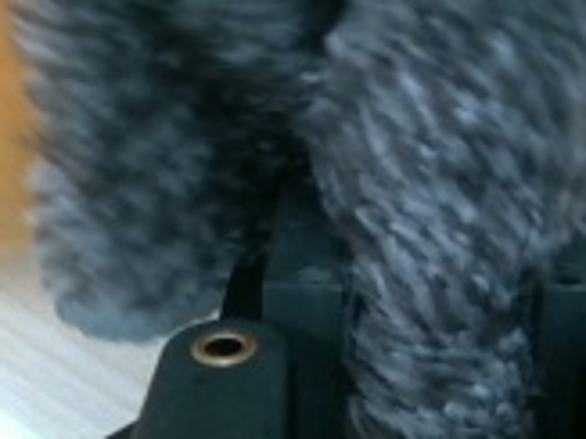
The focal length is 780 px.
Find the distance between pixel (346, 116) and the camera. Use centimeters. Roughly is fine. It's 7 cm away.
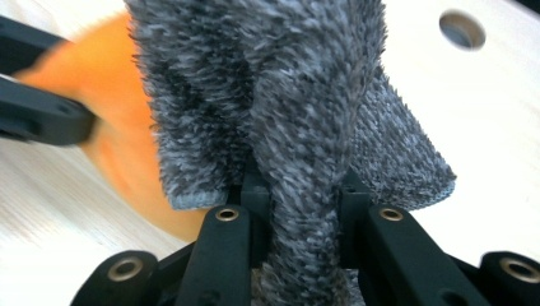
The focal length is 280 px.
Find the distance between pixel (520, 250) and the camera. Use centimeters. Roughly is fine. It's 20 cm away.
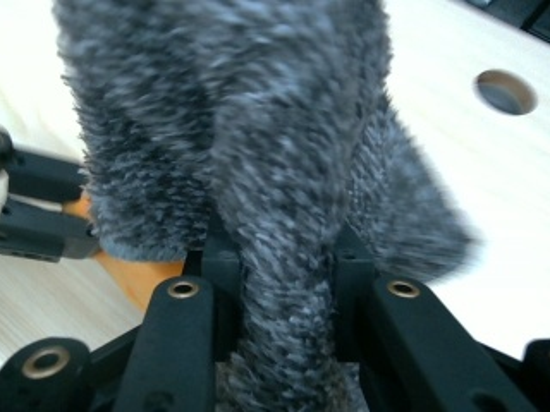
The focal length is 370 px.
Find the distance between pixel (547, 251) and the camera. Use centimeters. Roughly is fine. It's 26 cm away.
